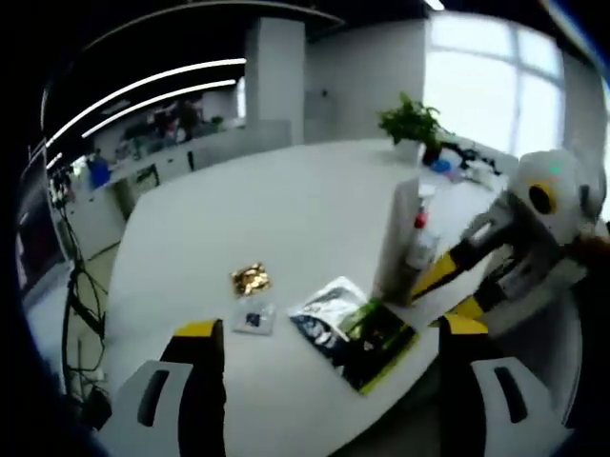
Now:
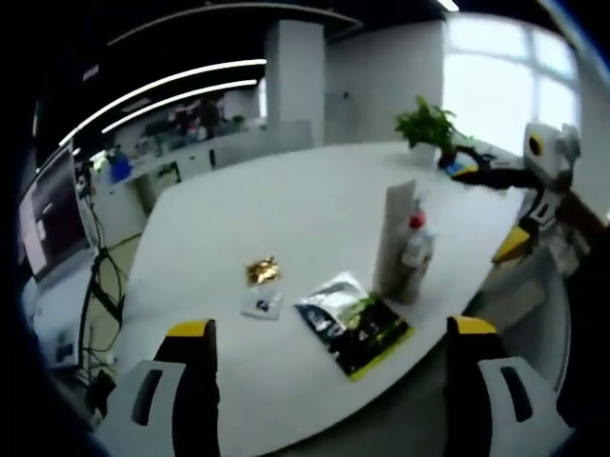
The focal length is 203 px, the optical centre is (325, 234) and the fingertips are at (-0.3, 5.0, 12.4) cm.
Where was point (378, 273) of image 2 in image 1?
[380, 276]
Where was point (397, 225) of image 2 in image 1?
[402, 225]
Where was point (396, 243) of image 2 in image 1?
[399, 244]
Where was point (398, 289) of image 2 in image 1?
[401, 292]
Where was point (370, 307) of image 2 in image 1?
[371, 314]
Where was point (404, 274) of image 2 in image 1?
[407, 276]
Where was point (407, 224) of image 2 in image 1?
[412, 224]
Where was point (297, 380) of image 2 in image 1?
[301, 399]
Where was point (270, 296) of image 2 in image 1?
[260, 308]
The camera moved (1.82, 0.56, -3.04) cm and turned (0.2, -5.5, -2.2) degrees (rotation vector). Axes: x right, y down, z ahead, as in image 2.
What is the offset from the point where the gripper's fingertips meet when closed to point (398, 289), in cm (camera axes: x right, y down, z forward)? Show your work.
In image 1: (401, 292)
Lens distortion: small
Without the rotation = (401, 292) rotated by (-0.2, 5.5, 2.2) degrees = (422, 299)
Parallax in x = 422 - 398 = 24 px
Pixels from centre = 422 - 325 = 97 px
Depth = (focal length * move right - pixels from centre * move ahead) / parallax = (203 * 1.82 - 97 * (-3.04)) / 24 = (369.46 - (-294.88)) / 24 = 664.34 / 24 = 27.7 cm
Right of the camera ~ 10.8 cm
Down from the camera ~ 8.2 cm
From the fingertips = (right, down, depth) - fingertips = (10.8, 8.2, 27.7) - (-0.3, 5.0, 12.4) = (11.1, 3.2, 15.3) cm
Between the fingers? no
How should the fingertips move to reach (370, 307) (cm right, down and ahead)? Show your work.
In image 1: (371, 314)
Lens distortion: small
Without the rotation = (371, 314) rotated by (-0.2, 5.5, 2.2) degrees = (389, 319)
Parallax in x = 389 - 370 = 19 px
Pixels from centre = 389 - 325 = 64 px
Depth = (focal length * move right - pixels from centre * move ahead) / parallax = (203 * 1.82 - 64 * (-3.04)) / 19 = (369.46 - (-194.56)) / 19 = 564.02 / 19 = 29.7 cm
Right of the camera ~ 7.0 cm
Down from the camera ~ 11.5 cm
From the fingertips = (right, down, depth) - fingertips = (7.0, 11.5, 29.7) - (-0.3, 5.0, 12.4) = (7.3, 6.5, 17.3) cm
Between the fingers? no
